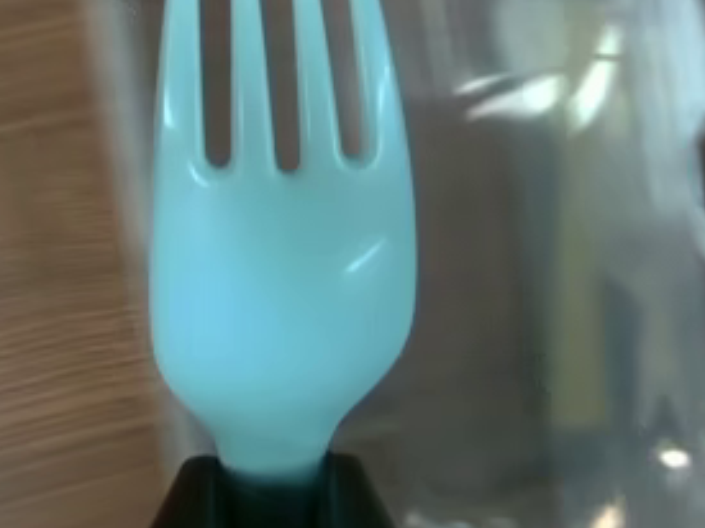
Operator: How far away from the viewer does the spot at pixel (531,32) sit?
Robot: The spot at pixel (531,32) sits about 31.1 cm away.
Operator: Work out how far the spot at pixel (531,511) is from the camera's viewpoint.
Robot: Estimated at 32.9 cm.
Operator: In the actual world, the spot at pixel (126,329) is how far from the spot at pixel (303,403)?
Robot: Estimated: 19.4 cm.
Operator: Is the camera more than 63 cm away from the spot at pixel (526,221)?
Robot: no
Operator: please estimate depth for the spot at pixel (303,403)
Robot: Looks like 9.4 cm.
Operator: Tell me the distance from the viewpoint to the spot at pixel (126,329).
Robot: The spot at pixel (126,329) sits about 27.6 cm away.
